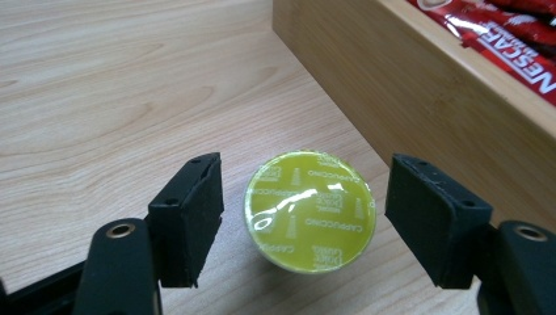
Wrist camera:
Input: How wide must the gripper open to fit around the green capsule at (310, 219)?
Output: About 0.048m.
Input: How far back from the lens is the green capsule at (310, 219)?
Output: About 0.109m.
